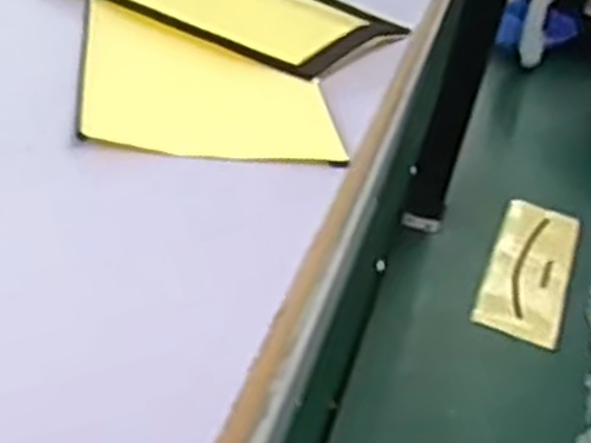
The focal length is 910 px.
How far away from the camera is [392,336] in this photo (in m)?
0.993

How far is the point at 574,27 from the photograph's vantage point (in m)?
1.750

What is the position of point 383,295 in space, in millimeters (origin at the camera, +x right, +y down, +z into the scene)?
(94, 83, 1054)

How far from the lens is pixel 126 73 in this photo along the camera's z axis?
0.329m

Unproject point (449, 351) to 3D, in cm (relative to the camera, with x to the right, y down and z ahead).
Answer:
(15.5, 13.4, 98.7)

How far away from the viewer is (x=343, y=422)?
34.53 inches

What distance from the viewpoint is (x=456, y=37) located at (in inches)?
41.86

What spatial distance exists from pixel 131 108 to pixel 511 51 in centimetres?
148.1

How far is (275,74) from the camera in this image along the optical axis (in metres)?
0.346

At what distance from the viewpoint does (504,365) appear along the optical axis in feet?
3.219

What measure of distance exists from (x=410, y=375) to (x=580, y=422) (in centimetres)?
16.0

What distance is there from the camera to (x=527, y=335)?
1.025 m

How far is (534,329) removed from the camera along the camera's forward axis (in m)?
1.031

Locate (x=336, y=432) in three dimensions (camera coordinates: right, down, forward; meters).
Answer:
(0.034, 0.195, 0.863)
